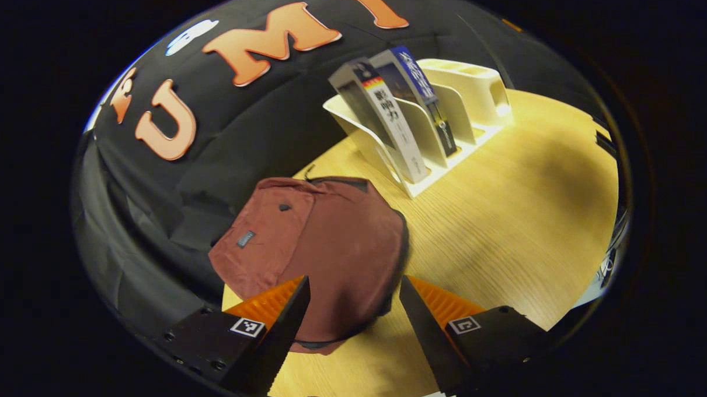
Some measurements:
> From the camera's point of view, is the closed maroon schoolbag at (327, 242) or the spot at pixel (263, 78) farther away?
Of the spot at pixel (263, 78) and the closed maroon schoolbag at (327, 242), the more distant from the viewpoint is the spot at pixel (263, 78).
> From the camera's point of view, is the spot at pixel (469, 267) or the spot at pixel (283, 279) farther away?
Of the spot at pixel (283, 279) and the spot at pixel (469, 267), the more distant from the viewpoint is the spot at pixel (283, 279).
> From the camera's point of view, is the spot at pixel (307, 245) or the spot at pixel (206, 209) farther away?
Of the spot at pixel (206, 209) and the spot at pixel (307, 245), the more distant from the viewpoint is the spot at pixel (206, 209).
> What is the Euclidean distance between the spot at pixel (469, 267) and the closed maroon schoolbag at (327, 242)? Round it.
Measured in 3D, the distance from the spot at pixel (469, 267) to the closed maroon schoolbag at (327, 242) is 20 centimeters.
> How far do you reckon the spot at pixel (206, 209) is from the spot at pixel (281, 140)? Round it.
The direct distance between the spot at pixel (206, 209) and the spot at pixel (281, 140) works out to 43 centimeters.
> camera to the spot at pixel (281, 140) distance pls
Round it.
In camera coordinates, the spot at pixel (281, 140) has a depth of 55 centimeters.
